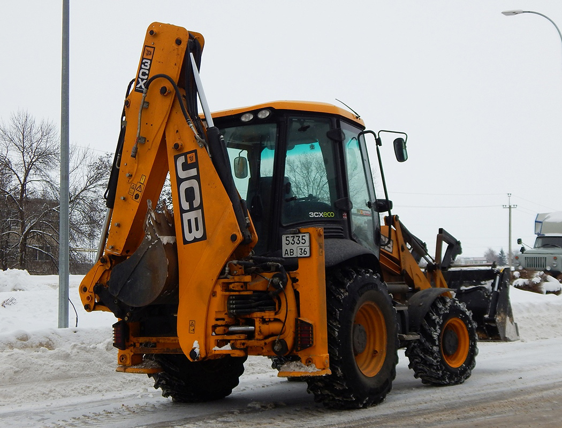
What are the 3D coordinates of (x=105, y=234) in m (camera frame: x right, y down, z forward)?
(-1.67, 0.20, 6.20)

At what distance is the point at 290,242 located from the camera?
5781mm

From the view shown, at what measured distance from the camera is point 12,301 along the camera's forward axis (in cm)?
1362

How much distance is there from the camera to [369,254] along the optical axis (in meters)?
6.58

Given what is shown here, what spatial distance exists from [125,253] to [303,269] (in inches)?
64.9

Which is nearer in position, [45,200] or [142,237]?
[142,237]

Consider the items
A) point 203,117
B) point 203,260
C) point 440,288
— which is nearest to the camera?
point 203,260

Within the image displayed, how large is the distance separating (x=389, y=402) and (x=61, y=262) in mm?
6144

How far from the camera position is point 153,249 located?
5.64 metres

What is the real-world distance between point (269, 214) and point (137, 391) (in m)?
2.85

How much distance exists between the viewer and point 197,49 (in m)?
6.04

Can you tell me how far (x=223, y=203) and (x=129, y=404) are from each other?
8.42 feet

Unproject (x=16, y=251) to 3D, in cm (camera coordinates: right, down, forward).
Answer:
(-1234, 174, 3045)

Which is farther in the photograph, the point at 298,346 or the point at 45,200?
the point at 45,200

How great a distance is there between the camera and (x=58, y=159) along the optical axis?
31.8 m

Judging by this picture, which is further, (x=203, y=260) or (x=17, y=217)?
(x=17, y=217)

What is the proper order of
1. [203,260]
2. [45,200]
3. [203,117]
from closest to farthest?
[203,260], [203,117], [45,200]

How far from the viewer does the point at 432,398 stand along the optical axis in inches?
269

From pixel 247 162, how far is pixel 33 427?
3125 mm

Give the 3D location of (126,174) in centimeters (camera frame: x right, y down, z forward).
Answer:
(-142, -36, 599)

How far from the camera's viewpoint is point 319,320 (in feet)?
18.4

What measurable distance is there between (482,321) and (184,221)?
5.14m

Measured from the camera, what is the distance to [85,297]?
19.6ft
